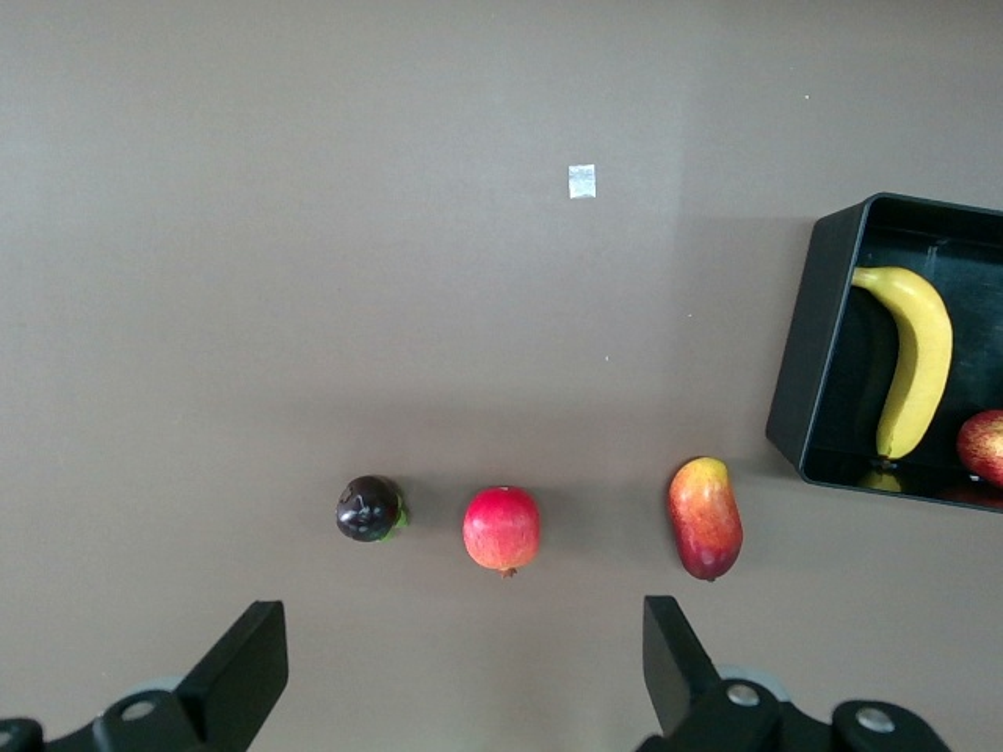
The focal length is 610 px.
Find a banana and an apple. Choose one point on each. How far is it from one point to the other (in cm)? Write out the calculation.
Banana: pixel (911, 298), depth ≈ 54.8 cm
Apple: pixel (980, 437), depth ≈ 56.6 cm
Gap across the image ≈ 15.0 cm
Depth gap = 56.6 − 54.8 = 1.8 cm
Total distance = √(gap across the image² + depth gap²) = √(15.0² + 1.8²) = 15.1 cm
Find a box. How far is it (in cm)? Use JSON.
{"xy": [851, 353], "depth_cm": 59.2}
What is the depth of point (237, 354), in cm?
59.8
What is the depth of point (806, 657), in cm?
65.0
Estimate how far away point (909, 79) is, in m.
0.542
